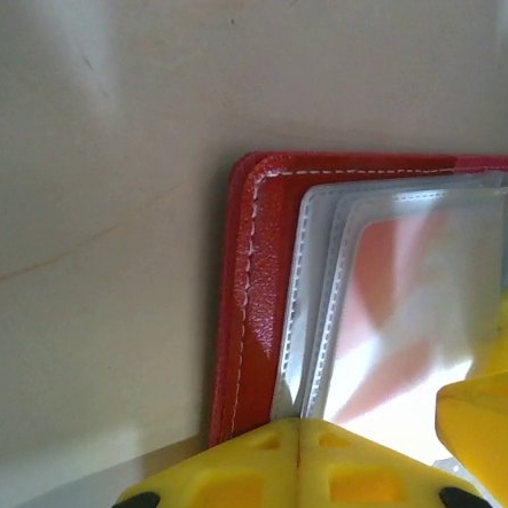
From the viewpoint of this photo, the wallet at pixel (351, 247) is 8 cm away.
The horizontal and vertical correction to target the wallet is 1 cm to the right and 4 cm up.
